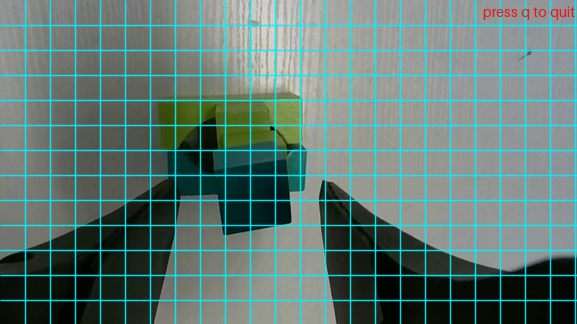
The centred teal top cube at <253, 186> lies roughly 1.4 cm from the fingertips.
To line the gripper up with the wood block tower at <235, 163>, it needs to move 0.4 cm to the left.
